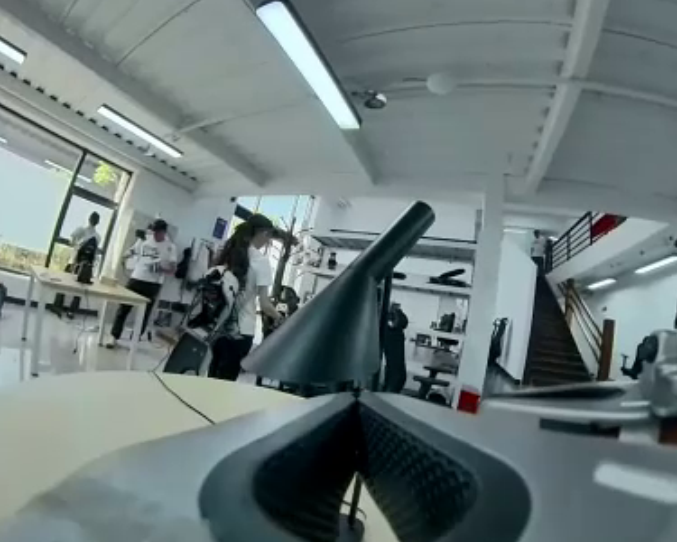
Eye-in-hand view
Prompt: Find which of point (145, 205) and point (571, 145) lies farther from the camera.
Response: Point (145, 205) is deeper.

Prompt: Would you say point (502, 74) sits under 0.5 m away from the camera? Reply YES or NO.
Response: NO

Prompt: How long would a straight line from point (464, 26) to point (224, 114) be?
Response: Estimated: 2.10 m.

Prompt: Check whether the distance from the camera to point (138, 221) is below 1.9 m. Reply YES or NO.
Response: NO

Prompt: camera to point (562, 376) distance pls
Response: It's roughly 3.24 m from the lens.

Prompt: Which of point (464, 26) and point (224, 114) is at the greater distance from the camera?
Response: point (224, 114)

